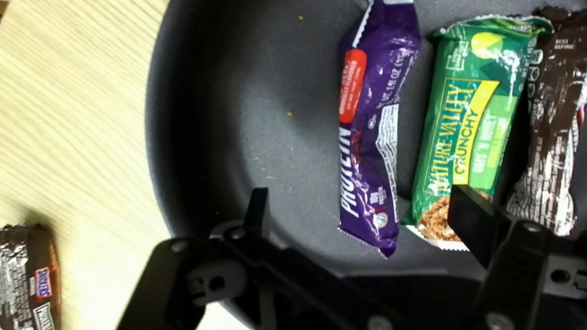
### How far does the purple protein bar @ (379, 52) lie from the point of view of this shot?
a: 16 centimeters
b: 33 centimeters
a

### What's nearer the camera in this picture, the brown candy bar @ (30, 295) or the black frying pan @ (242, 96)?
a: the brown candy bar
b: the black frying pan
b

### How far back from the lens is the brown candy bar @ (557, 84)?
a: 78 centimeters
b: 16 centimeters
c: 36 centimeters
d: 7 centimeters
b

